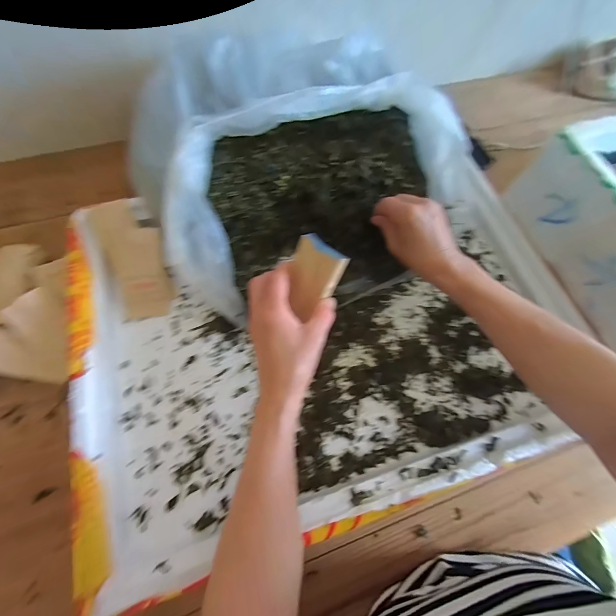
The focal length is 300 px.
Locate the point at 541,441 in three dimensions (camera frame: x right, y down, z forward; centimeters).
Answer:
(25.4, 14.5, 32.0)

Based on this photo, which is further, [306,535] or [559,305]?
[559,305]

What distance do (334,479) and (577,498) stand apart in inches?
11.84

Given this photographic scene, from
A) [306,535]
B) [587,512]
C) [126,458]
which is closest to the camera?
[306,535]

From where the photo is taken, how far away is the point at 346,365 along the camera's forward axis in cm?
37.2

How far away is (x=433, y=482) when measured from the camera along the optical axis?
0.298 meters

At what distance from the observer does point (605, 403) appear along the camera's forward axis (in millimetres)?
238

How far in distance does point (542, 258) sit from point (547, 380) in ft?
0.716

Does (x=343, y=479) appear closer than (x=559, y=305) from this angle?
Yes

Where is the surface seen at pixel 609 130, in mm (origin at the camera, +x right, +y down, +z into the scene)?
(371, -219, 364)

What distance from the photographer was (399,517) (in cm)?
33.1

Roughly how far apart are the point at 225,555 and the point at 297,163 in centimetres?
43.4

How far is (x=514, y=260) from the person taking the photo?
421 mm

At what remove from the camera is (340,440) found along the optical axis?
33.7 cm

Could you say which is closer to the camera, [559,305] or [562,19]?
[559,305]

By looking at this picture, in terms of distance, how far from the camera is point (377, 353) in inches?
14.85

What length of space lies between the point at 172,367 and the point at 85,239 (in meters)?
0.196

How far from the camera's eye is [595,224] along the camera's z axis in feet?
1.109

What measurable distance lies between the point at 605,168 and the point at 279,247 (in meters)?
0.382

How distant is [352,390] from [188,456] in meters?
0.198

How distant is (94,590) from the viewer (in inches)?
9.91

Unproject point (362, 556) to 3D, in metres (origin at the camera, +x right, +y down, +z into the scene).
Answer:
(0.058, 0.264, 0.313)

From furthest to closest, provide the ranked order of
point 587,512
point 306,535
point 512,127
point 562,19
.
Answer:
point 512,127, point 562,19, point 587,512, point 306,535
